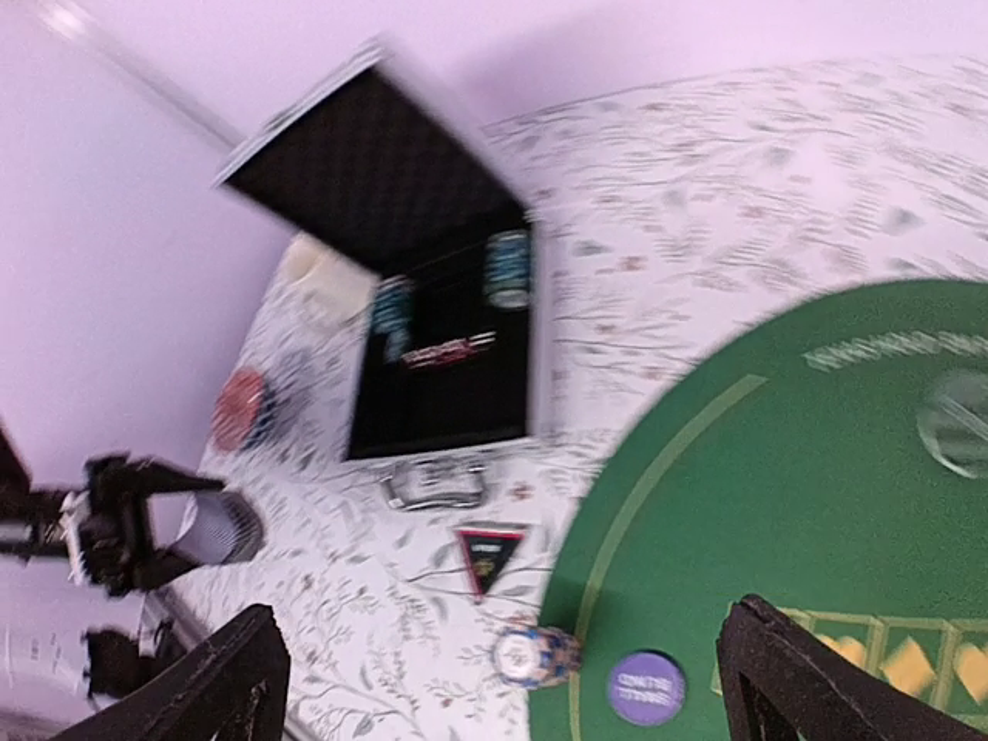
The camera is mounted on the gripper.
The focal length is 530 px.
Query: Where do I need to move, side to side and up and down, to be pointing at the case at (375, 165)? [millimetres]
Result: 98 millimeters left, then 65 millimeters up
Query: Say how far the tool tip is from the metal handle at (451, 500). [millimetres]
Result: 326 millimeters
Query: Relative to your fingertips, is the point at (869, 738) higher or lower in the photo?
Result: lower
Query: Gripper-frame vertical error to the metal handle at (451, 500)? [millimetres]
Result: 185 millimeters down
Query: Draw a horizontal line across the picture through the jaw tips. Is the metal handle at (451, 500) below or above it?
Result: above
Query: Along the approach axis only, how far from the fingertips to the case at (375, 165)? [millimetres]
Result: 370 millimeters
